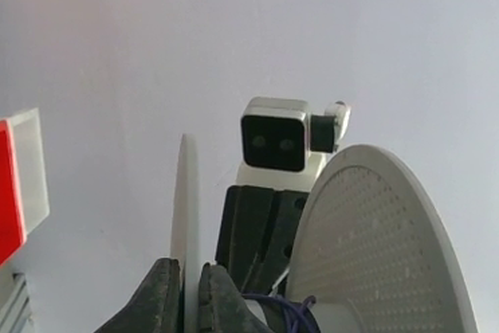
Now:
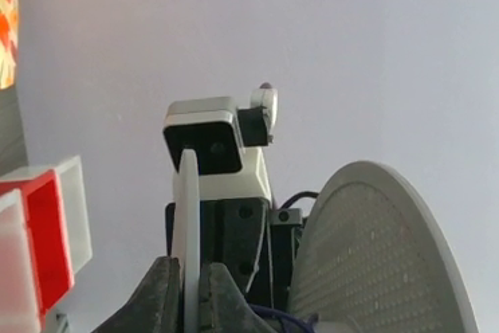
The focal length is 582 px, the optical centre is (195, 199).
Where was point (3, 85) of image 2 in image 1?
out of view
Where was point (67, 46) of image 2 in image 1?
out of view
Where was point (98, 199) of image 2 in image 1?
[58, 155]
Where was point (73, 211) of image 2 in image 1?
[29, 166]
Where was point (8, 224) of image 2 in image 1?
out of view
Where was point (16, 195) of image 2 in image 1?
out of view
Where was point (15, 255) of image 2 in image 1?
out of view
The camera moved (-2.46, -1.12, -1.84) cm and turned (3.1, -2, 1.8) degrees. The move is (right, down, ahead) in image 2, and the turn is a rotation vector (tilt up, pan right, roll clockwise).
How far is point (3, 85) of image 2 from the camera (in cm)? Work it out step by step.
Same point in image 1: out of view, so can't triangulate
Depth by eye ≈ 66.9 cm
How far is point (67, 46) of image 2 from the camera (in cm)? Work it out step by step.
Same point in image 1: out of view, so can't triangulate
Depth by eye ≈ 79.2 cm
